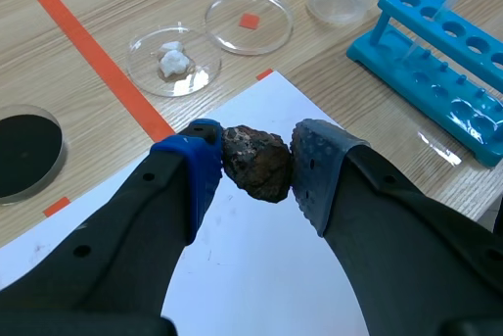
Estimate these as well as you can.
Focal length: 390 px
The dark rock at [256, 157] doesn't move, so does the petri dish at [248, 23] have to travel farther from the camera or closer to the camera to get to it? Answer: Closer.
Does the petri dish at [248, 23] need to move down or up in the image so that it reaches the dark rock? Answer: Down.
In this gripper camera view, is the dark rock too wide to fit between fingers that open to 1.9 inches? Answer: No.
